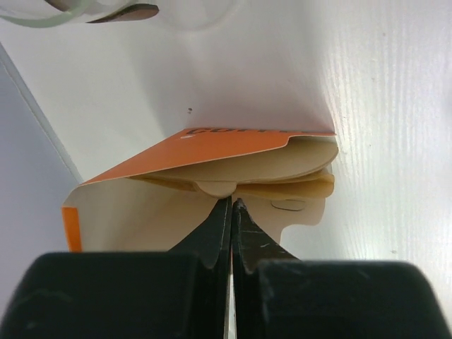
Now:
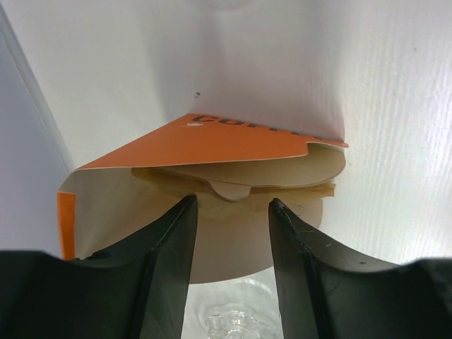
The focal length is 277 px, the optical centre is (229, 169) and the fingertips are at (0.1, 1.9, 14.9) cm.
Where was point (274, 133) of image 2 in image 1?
[261, 133]
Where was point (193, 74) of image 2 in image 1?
[182, 92]
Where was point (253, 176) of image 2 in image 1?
[239, 173]
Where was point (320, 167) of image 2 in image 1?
[310, 157]
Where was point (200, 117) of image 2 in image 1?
[194, 130]
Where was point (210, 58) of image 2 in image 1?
[196, 76]
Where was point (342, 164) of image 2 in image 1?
[334, 153]
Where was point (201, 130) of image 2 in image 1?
[192, 140]
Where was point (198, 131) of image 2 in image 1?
[189, 141]
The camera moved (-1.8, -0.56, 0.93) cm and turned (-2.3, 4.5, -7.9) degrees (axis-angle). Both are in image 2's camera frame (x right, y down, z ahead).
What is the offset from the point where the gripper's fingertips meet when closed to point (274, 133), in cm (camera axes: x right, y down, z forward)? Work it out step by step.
Same point in image 1: (261, 133)
Lens distortion: small
With the camera's turn undone = (261, 133) rotated by (2.3, -4.5, 7.9) degrees = (245, 125)
Disparity in x = 245 - 274 = -29 px
Pixels from centre = 245 - 229 = 16 px
Depth = (focal length · move right - pixels from centre · move ahead) / disparity = (277 · (-1.8) - 16 · 0.93) / (-29) = (-498.6 - 14.88) / (-29) = -513.48 / (-29) = 17.7 cm
Right of the camera = (x - centre x) · depth / focal length = (274 - 229) · 17.7 / 277 = 2.9 cm
Down from the camera = (y - centre y) · depth / focal length = (133 - 169) · 17.7 / 277 = -2.3 cm
Offset = (right, down, depth) - fingertips = (2.9, -2.3, 17.7) - (0.1, 1.9, 14.9) = (2.8, -4.2, 2.8) cm
Between the fingers? no
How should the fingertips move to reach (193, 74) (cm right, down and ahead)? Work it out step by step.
Same point in image 1: (182, 92)
Lens distortion: small
With the camera's turn undone = (182, 92) rotated by (2.3, -4.5, 7.9) degrees = (171, 71)
Disparity in x = 171 - 193 = -22 px
Pixels from centre = 171 - 229 = -58 px
Depth = (focal length · move right - pixels from centre · move ahead) / disparity = (277 · (-1.8) - (-58) · 0.93) / (-22) = (-498.6 - (-53.94)) / (-22) = -444.66 / (-22) = 20.2 cm
Right of the camera = (x - centre x) · depth / focal length = (193 - 229) · 20.2 / 277 = -2.6 cm
Down from the camera = (y - centre y) · depth / focal length = (74 - 169) · 20.2 / 277 = -6.9 cm
Offset = (right, down, depth) - fingertips = (-2.6, -6.9, 20.2) - (0.1, 1.9, 14.9) = (-2.7, -8.8, 5.3) cm
Between the fingers? no
